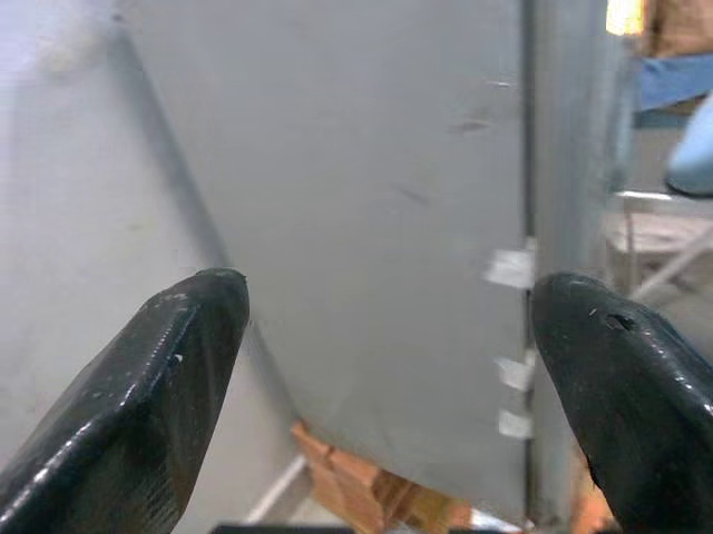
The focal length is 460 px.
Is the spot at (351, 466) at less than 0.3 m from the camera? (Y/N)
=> N
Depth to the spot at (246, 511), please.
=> 0.827 m
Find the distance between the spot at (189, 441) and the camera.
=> 0.071 m
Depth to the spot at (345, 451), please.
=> 0.795 m
